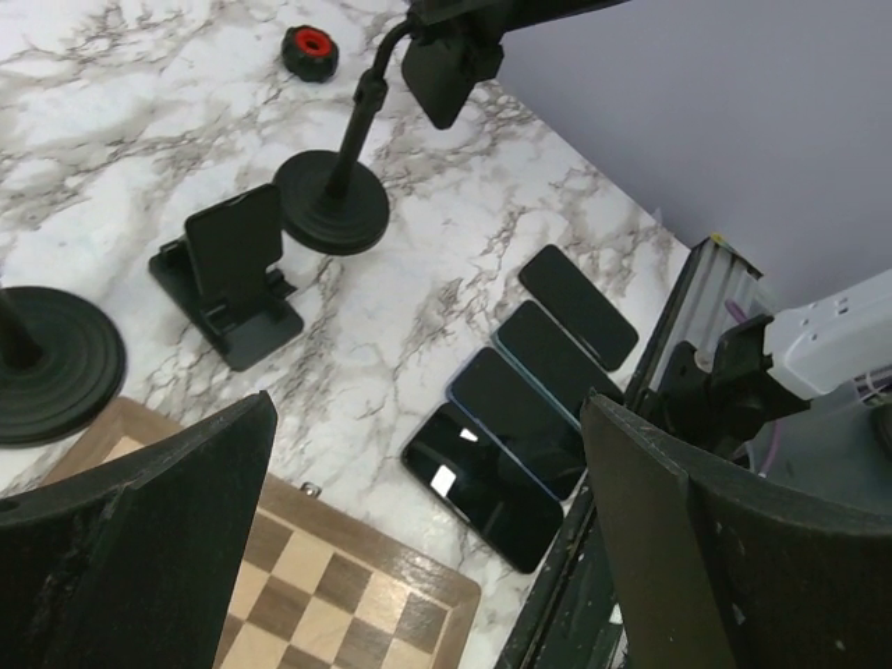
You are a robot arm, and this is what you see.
<question>During a right-to-left gripper sweep in the camera's view, is the black phone at x=512, y=411 reached before or after the gripper's present spot? Format: JSON</question>
<answer>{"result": "before"}</answer>
<question>If the left side of the image is trimmed away right up to the gripper, is the black phone at x=512, y=411 removed? Format: JSON</question>
<answer>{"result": "no"}</answer>
